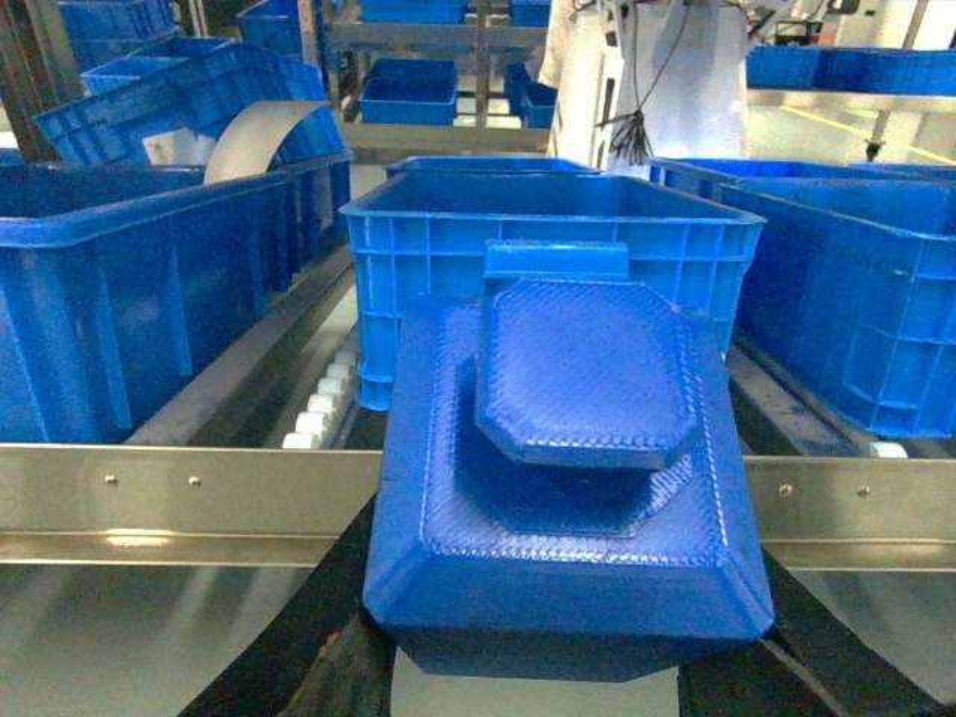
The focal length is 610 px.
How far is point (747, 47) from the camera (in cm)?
136.0
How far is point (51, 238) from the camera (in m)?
0.346
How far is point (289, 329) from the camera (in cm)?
64.1
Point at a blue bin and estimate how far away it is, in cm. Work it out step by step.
Position in the image: (423, 230)
Edge pixels: (359, 294), (752, 257)
Size in pixels = √((752 - 359)² + (294 - 257)²) = 395 px
Real size ≈ 29.3 cm
Depth = focal length × real size / size in pixels = 610 × 29.3 / 395 = 45.2 cm
